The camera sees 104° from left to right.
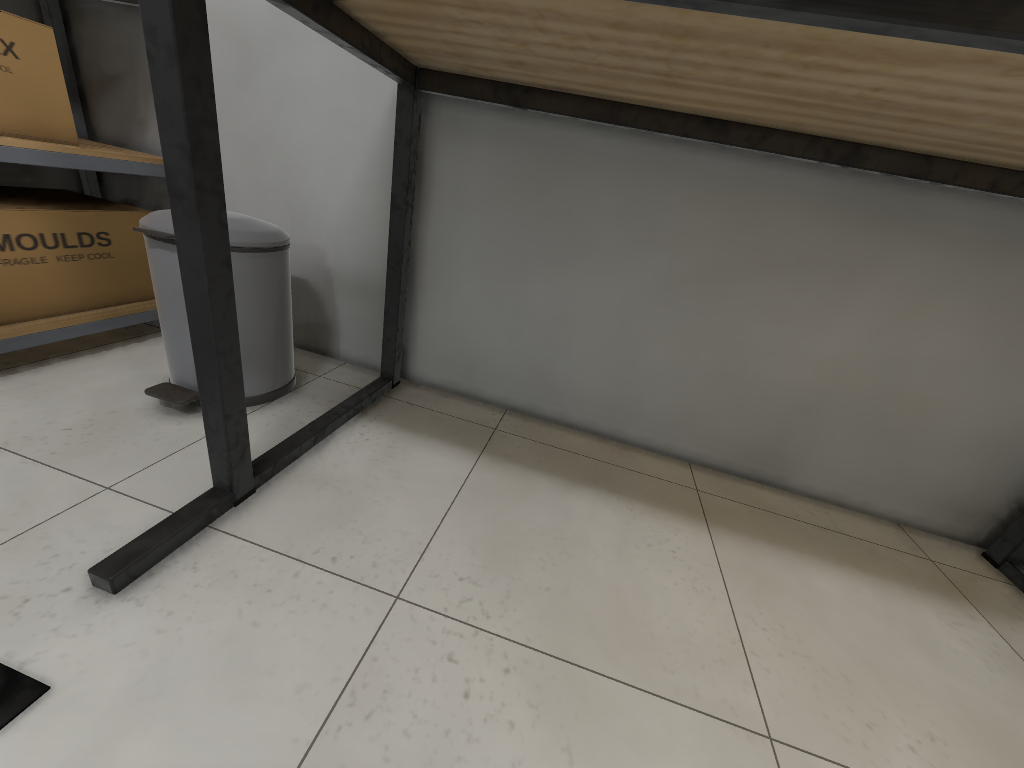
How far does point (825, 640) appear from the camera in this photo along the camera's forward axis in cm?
63.1

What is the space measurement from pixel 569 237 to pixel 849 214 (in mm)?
540

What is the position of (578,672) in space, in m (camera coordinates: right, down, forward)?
(0.086, 0.372, 0.515)

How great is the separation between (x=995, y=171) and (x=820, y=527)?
0.721 m

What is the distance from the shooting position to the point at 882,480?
943mm

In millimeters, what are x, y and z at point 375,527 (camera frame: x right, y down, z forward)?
(-226, 237, 660)

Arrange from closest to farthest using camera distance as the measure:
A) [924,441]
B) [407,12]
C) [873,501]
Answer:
1. [407,12]
2. [924,441]
3. [873,501]

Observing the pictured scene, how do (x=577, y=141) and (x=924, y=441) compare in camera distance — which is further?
(x=924, y=441)

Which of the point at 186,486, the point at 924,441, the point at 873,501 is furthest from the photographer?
the point at 873,501

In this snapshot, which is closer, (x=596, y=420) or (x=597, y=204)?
(x=597, y=204)

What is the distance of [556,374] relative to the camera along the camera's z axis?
3.411 feet

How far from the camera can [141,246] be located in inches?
39.87

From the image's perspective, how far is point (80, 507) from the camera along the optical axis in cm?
59.0

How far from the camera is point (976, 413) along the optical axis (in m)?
0.846

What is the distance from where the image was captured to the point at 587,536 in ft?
2.409

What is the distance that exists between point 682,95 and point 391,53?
1.669 feet

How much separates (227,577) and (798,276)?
1.131 metres

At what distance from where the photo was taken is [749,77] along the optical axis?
517mm

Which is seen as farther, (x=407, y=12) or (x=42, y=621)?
(x=407, y=12)

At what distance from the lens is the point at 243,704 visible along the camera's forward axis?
420 millimetres

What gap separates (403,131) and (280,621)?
2.950 ft

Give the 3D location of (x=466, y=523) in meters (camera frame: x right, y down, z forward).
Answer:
(-0.080, 0.247, 0.706)

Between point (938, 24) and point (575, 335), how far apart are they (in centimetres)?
73.9
